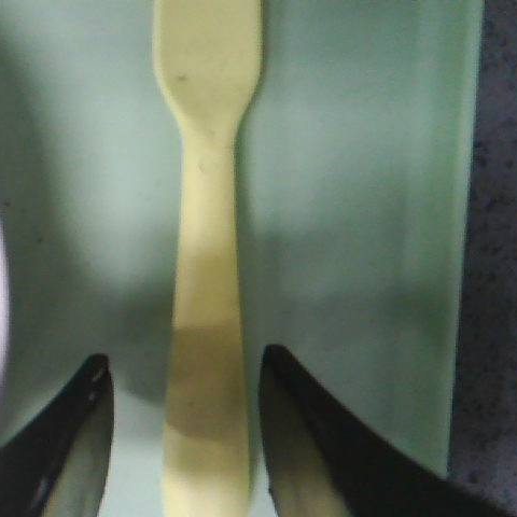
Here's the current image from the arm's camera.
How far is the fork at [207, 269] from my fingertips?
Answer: about 2.8 cm
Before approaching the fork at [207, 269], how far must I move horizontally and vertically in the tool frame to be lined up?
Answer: right: 0.2 cm; up: 2.2 cm
